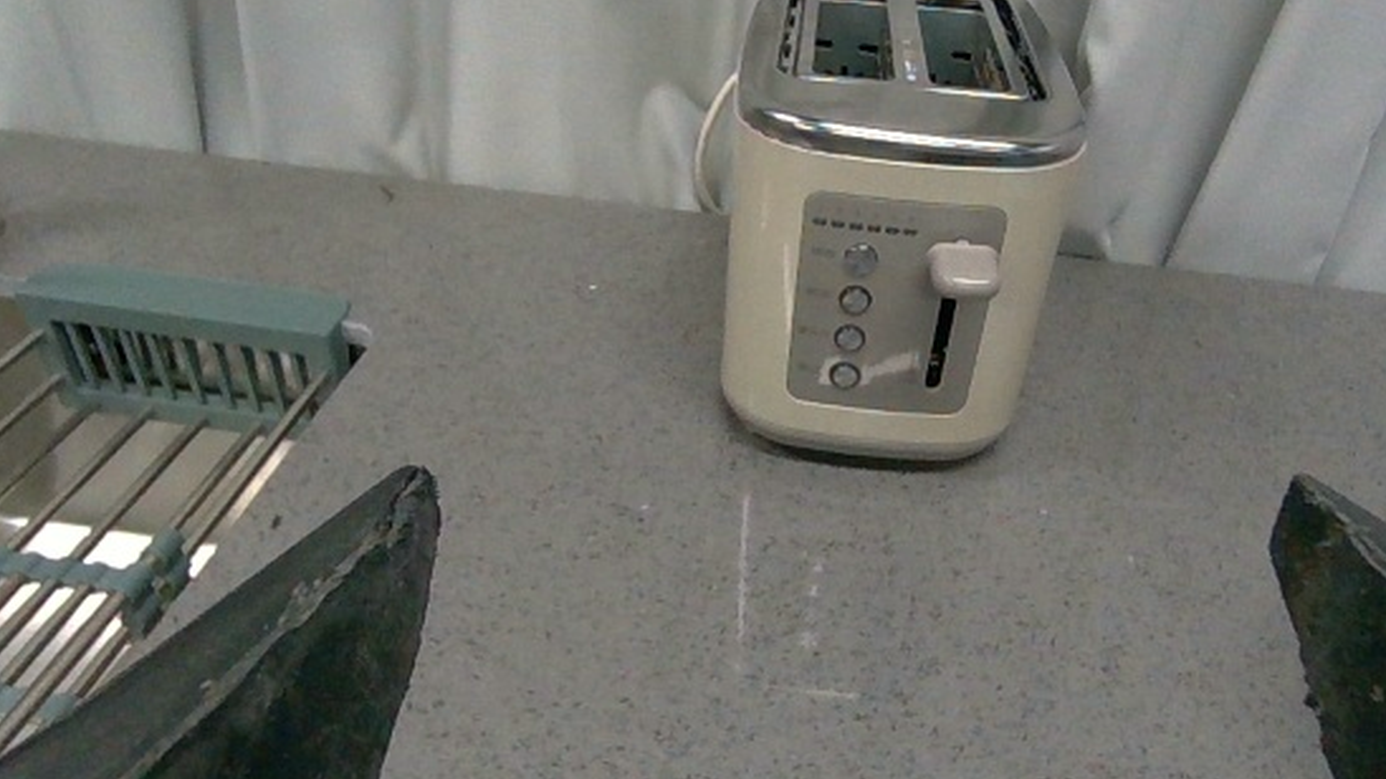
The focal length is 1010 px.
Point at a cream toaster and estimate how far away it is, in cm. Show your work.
Location: (909, 127)
Edge pixels: (736, 199), (1061, 229)
Apparent span = sqrt((1061 - 736)**2 + (229 - 199)**2) = 326 px
Physical span ~ 13.8 cm
Distance from the camera = focal length * physical span / apparent span = 1010 * 13.8 / 326 = 42.8 cm
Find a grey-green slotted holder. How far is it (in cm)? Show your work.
Location: (211, 352)
Edge pixels: (171, 418), (189, 275)
Apparent span = sqrt((189 - 171)**2 + (418 - 275)**2) = 144 px
Physical span ~ 8.6 cm
Distance from the camera = focal length * physical span / apparent span = 1010 * 8.6 / 144 = 60.3 cm
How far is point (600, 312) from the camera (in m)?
0.598
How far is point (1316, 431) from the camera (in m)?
0.550
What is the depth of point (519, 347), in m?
0.566
